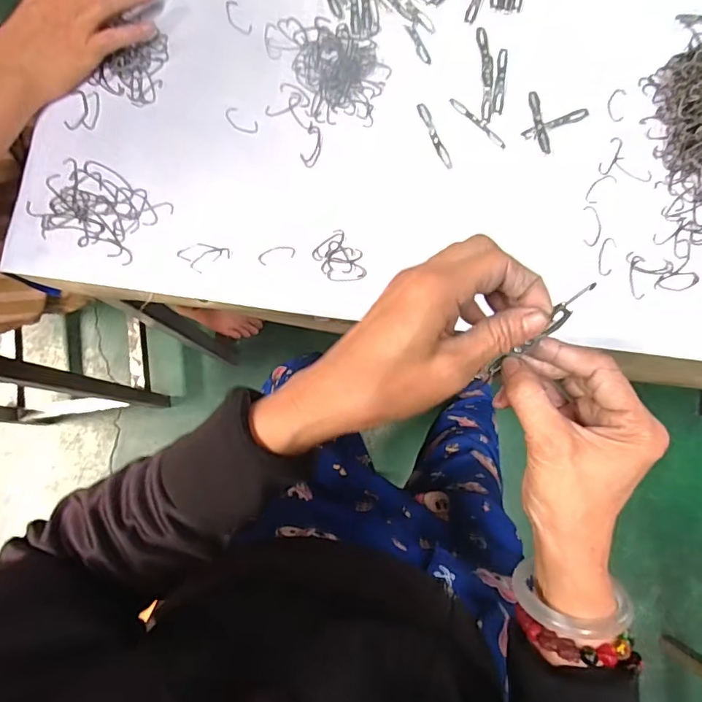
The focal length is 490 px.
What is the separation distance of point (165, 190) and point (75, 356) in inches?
36.68

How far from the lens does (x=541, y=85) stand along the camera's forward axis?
18.42 inches

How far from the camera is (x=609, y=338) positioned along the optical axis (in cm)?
44.2

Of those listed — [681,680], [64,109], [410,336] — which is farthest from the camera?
[681,680]

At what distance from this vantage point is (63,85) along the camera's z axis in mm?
448

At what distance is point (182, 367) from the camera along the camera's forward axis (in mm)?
1187

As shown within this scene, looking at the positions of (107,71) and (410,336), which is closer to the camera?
(410,336)

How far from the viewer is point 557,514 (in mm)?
257

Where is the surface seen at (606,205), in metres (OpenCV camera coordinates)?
(0.236, -0.134, 0.453)

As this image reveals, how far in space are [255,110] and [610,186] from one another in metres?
0.338

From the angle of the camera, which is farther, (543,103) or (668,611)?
(668,611)

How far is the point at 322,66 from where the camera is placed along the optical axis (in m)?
0.469

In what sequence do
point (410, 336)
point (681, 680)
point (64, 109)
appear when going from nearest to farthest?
point (410, 336) → point (64, 109) → point (681, 680)

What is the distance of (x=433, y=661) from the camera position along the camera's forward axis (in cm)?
26.4

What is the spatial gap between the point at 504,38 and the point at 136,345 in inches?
35.80

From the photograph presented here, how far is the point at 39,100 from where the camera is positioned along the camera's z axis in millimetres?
439

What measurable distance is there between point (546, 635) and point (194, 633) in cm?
19.5

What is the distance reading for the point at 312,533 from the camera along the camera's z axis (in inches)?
16.22

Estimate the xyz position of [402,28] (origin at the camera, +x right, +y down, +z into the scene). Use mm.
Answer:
(50, -311, 475)

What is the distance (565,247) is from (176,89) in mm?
393

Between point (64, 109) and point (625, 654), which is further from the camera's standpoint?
point (64, 109)

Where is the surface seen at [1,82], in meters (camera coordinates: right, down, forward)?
(-0.291, -0.224, 0.410)

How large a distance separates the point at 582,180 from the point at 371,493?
0.366 meters
